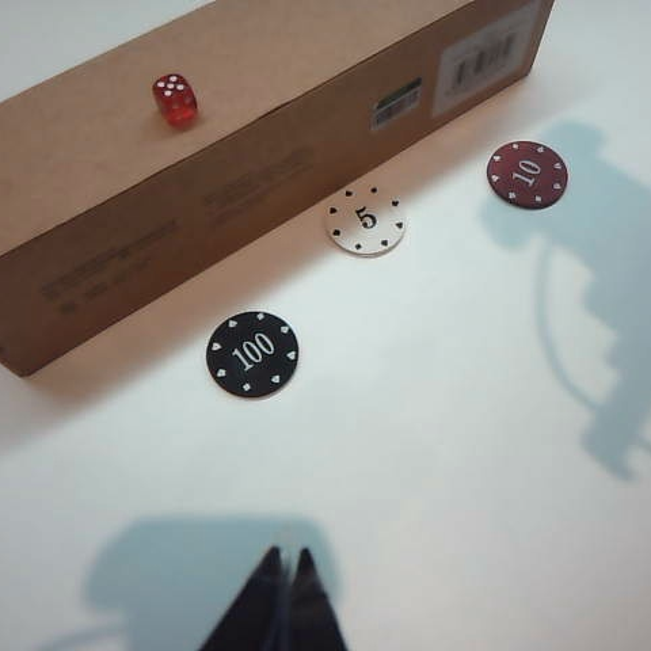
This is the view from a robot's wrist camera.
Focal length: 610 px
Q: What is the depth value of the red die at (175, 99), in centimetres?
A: 21.7 centimetres
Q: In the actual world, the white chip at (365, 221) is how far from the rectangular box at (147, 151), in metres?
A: 0.105 metres
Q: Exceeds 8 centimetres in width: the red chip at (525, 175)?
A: no
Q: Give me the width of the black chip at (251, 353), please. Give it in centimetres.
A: 3.9 centimetres
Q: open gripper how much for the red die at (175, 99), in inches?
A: 0.5 inches
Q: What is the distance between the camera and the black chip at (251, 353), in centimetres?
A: 25.8 centimetres
